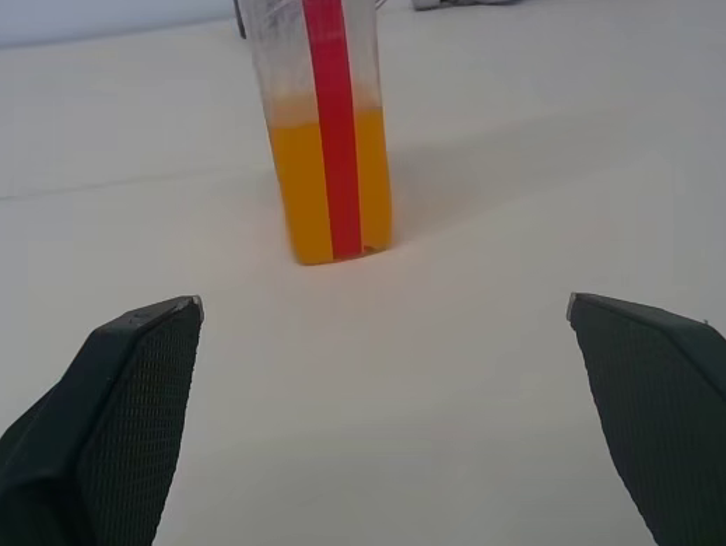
Operator: What is the depth value of point (x=340, y=119)? No need to be exact.
Robot: 189 millimetres.
Operator: need distance point (x=154, y=528) to point (x=20, y=200)
No need to be exact.
Robot: 270 millimetres.
Operator: Along the camera's optical axis, how much farther is point (x=20, y=200) than point (x=452, y=255)? No need to be exact.
Robot: 76 millimetres.
Operator: Find which of point (x=558, y=11) and point (x=630, y=321) lies farther from the camera.
Robot: Point (x=558, y=11).
